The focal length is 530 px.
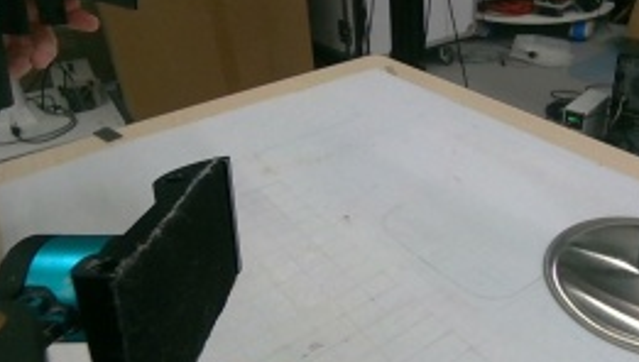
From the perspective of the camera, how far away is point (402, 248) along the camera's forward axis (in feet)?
1.422

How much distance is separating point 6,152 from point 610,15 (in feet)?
9.918

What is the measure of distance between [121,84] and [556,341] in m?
1.910

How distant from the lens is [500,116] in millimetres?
622

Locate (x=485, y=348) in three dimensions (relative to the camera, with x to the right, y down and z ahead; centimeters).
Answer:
(10.8, 10.8, 33.6)

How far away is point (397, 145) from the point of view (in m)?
0.586

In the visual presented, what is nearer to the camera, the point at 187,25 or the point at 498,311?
the point at 498,311

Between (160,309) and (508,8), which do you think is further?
(508,8)

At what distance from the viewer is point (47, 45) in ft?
1.452

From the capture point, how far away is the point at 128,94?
199.9 centimetres

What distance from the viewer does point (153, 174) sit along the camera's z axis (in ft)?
1.941

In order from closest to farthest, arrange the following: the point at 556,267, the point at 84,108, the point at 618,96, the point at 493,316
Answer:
the point at 493,316
the point at 556,267
the point at 618,96
the point at 84,108

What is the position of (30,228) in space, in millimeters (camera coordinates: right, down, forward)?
(-265, 44, 530)

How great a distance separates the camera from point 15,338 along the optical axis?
0.060 metres

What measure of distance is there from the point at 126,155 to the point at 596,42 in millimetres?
2731

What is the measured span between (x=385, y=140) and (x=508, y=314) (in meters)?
0.286

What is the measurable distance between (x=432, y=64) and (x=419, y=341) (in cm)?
239.0

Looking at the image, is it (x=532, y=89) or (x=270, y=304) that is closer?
(x=270, y=304)

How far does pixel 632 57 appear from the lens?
59.45 inches

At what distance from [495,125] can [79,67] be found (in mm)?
2171

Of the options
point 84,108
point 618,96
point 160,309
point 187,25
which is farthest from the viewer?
point 84,108

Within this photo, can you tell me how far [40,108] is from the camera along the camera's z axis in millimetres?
2250

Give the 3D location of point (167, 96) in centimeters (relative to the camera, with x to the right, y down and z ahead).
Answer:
(-55.3, -31.5, 204.4)
